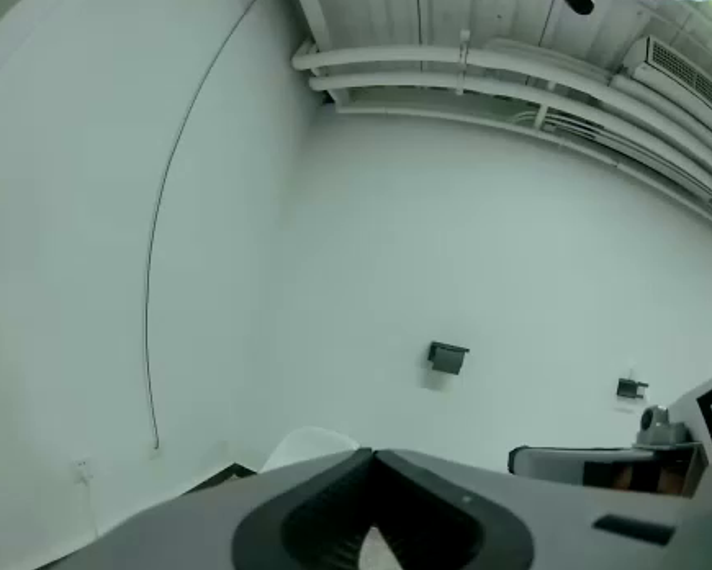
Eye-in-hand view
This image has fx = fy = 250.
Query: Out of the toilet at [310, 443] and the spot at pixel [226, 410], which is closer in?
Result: the toilet at [310, 443]
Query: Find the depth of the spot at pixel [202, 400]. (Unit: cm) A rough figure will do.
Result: 107cm
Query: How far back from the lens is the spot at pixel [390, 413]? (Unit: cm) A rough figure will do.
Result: 116cm
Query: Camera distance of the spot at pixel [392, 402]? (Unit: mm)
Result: 1177mm
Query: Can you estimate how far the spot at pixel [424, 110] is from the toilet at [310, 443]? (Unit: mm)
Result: 2082mm
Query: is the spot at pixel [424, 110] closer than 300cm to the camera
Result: yep
